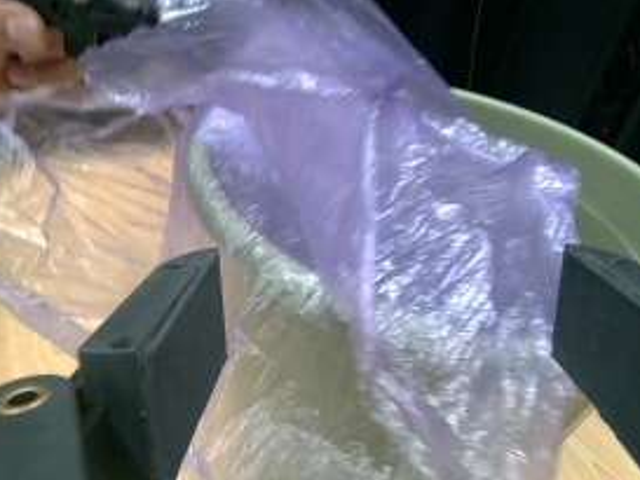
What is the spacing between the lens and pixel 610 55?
54.00 inches

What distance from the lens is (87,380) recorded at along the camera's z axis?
0.067 m

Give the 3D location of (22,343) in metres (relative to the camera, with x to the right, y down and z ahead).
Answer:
(-0.201, 0.070, 0.353)

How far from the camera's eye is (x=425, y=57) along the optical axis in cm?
145.9

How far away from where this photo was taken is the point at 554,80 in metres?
1.442

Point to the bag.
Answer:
(355, 169)

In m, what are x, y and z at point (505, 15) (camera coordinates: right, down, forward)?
(0.534, -0.648, 1.434)

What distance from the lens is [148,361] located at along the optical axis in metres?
0.067

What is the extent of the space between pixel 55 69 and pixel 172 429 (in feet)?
0.854

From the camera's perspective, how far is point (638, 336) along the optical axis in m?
0.075

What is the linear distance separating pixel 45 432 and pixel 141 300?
1.04 inches

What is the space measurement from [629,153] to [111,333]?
1667mm

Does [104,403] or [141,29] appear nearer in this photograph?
[104,403]

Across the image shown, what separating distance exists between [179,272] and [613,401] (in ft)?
0.253

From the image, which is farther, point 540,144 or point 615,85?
point 615,85

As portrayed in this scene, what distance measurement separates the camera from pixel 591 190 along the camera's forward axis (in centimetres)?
26.0

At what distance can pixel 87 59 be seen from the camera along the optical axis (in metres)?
0.257
